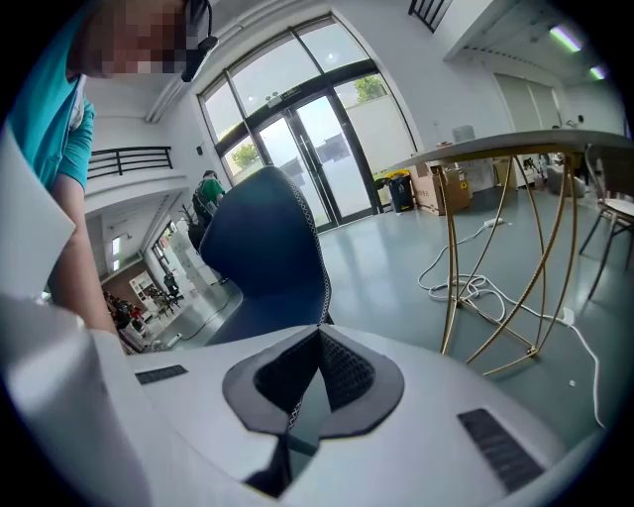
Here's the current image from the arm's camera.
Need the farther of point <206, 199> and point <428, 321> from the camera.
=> Point <206, 199>
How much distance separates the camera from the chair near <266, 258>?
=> 0.43 metres
